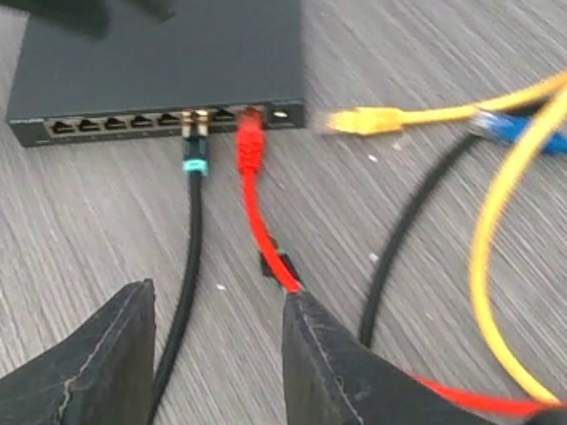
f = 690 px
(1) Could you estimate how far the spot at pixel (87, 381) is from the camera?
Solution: Estimated at 3.5 in.
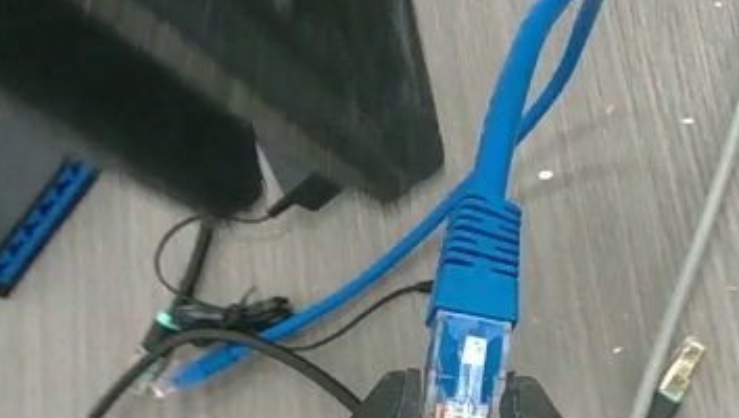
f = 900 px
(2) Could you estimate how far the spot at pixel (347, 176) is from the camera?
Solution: Estimated at 5.1 in.
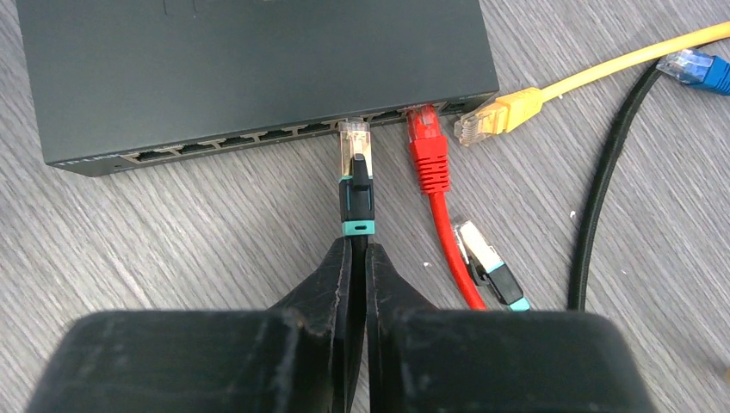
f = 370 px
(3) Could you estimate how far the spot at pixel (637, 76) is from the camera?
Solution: Estimated at 7.1 in.
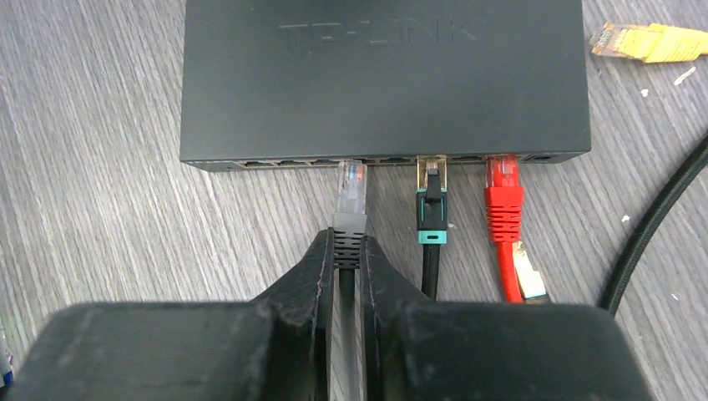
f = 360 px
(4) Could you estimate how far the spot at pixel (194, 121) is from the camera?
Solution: Estimated at 5.5 in.
